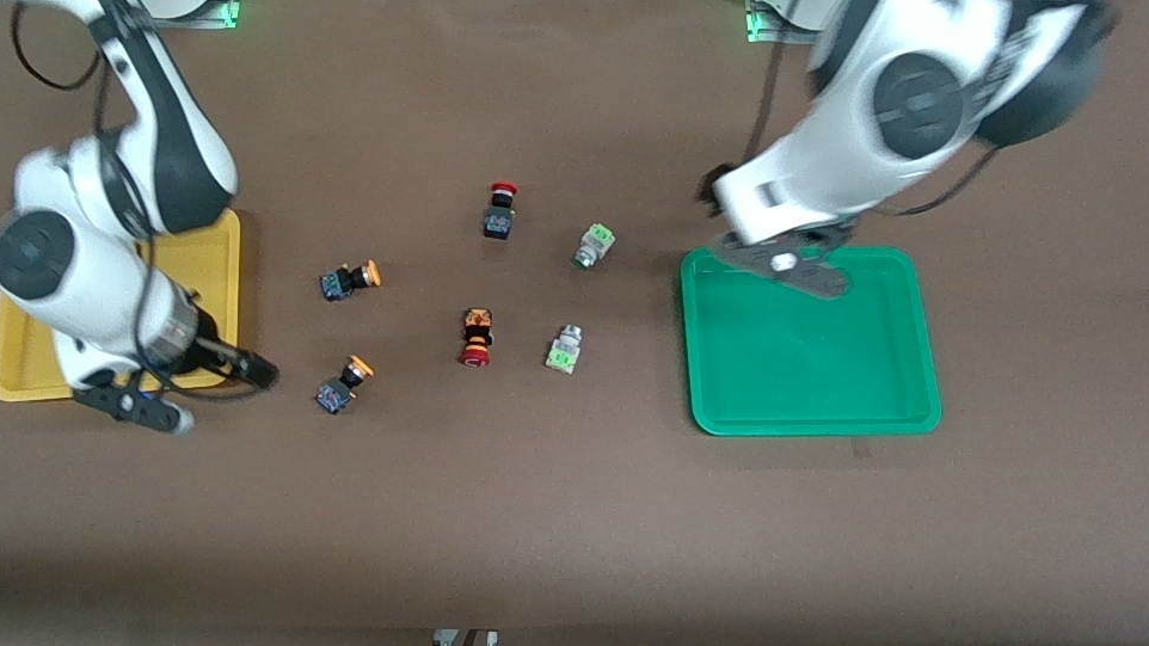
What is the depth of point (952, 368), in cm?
106.8
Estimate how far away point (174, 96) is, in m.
0.641
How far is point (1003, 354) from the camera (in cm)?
107.9
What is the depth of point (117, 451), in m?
1.035
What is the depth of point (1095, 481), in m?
1.027
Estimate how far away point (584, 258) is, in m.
1.111
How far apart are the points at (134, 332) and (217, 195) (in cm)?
13.7
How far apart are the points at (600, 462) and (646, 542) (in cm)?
11.5
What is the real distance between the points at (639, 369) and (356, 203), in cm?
47.5
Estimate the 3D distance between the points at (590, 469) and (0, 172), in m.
0.970
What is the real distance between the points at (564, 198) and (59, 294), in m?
0.733
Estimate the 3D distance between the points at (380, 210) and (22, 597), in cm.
68.3
